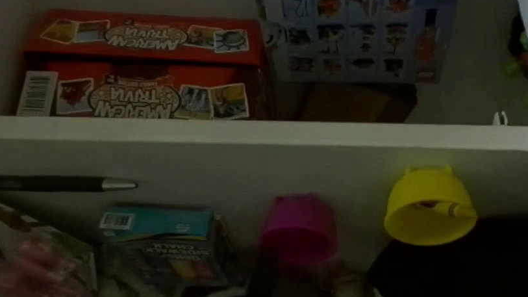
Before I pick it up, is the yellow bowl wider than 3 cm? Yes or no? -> Yes
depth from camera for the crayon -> 29.7 cm
